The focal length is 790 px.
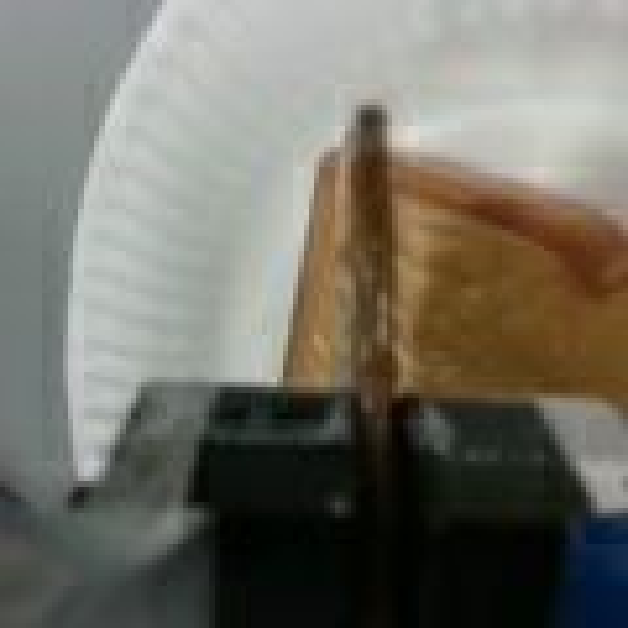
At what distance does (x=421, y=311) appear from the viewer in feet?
0.431

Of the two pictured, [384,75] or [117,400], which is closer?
[384,75]

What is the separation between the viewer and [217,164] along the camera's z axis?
0.162m

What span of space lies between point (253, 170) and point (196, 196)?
15 millimetres

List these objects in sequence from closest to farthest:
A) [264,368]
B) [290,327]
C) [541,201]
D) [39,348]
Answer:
[541,201]
[290,327]
[264,368]
[39,348]

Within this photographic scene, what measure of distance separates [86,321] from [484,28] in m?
0.113

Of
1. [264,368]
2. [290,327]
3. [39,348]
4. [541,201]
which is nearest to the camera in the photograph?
[541,201]

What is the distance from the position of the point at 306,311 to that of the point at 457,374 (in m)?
0.034

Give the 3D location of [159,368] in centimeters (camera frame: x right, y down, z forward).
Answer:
(-4.3, 0.7, 18.7)

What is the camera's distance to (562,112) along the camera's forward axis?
0.127 metres

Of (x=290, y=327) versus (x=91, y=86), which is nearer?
(x=290, y=327)

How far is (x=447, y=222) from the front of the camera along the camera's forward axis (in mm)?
127

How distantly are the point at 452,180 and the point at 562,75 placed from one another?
0.023 metres

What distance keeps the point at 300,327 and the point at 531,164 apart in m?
0.050

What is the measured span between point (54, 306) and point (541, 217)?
6.22 inches

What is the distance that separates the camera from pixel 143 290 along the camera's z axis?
18.1 cm

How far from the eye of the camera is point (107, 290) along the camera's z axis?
0.184 meters

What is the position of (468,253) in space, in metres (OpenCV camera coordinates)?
(0.020, -0.013, 0.125)

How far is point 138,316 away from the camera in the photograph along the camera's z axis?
0.184 metres

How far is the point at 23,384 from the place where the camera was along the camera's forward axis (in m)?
0.249

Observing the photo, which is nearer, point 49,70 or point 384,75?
point 384,75

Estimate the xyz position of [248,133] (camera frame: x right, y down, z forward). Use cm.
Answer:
(-1.8, -4.0, 15.6)

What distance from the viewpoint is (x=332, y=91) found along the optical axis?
14.5cm
